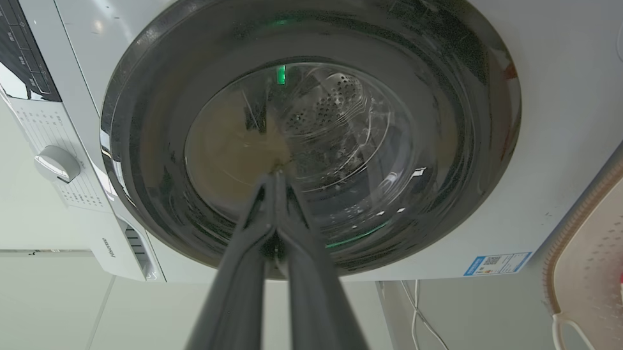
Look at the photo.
how far between pixel (196, 58) and the basket at (613, 245)
Spell it out.

Fifty-five centimetres

how far between pixel (105, 107) and pixel (347, 121)
Spell it out.

Twenty-nine centimetres

how far between pixel (434, 262) and pixel (375, 322)
Spell it out.

Ninety-eight centimetres

how far between pixel (227, 192) and pixel (592, 48)
Spell it out.

Forty-nine centimetres

Depth to pixel (347, 121), please. Spell it out.

Forty-two centimetres

Pixel (375, 322) — depth? Spell it out.

One hundred forty-five centimetres

Can you tell how far pixel (196, 58) is from the camera? Spell it out.

Twenty-nine centimetres

Camera-to-basket at (613, 245) range? Spell it out.

Forty-three centimetres

